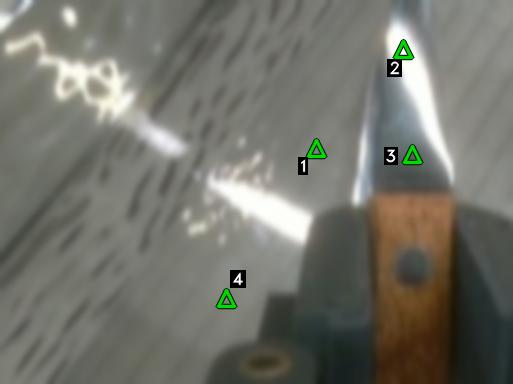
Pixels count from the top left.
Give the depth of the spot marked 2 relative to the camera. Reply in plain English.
Maybe 0.088 m.
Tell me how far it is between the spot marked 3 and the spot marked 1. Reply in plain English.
~0.140 m
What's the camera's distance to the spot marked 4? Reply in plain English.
Maybe 0.212 m.
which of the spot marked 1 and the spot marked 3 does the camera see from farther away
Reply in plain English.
It would be the spot marked 1.
